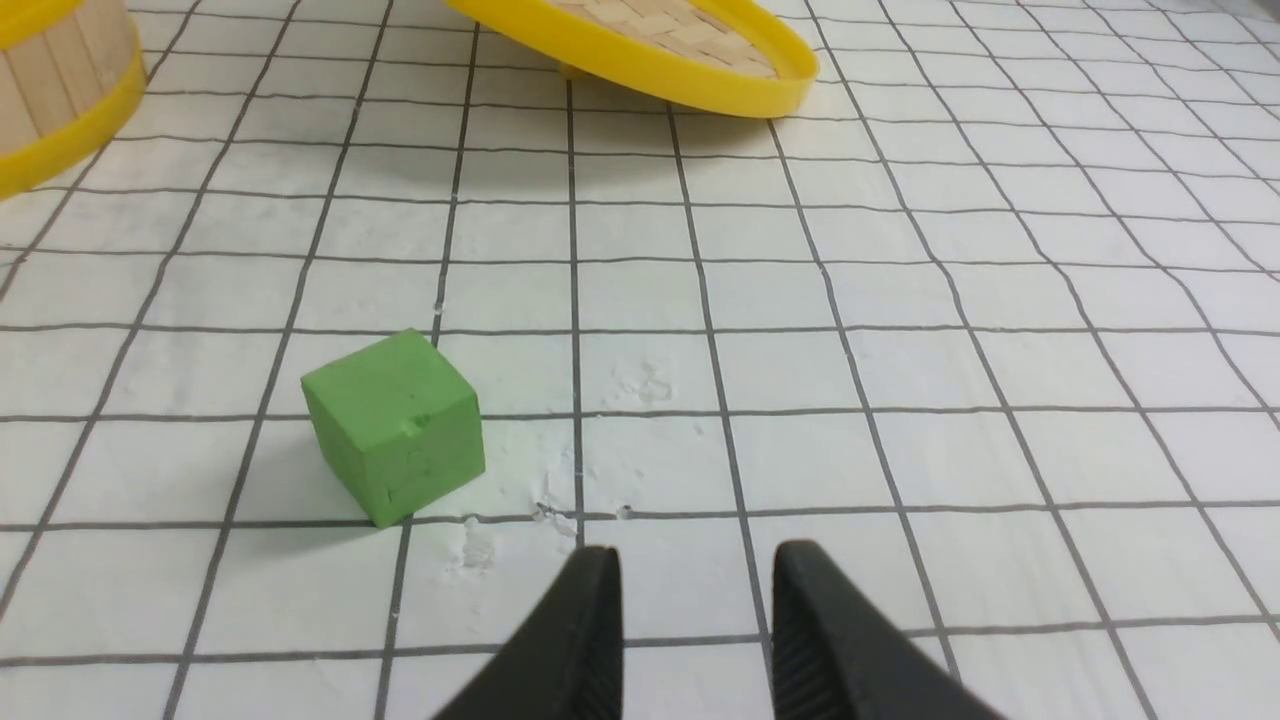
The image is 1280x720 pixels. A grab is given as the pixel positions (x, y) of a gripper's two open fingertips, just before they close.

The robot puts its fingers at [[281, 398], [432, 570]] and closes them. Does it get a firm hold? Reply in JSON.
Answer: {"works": true}

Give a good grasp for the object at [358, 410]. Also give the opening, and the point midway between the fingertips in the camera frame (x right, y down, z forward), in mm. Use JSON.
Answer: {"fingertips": [[305, 500], [485, 408]], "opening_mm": 57, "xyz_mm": [-74, 21, 260]}

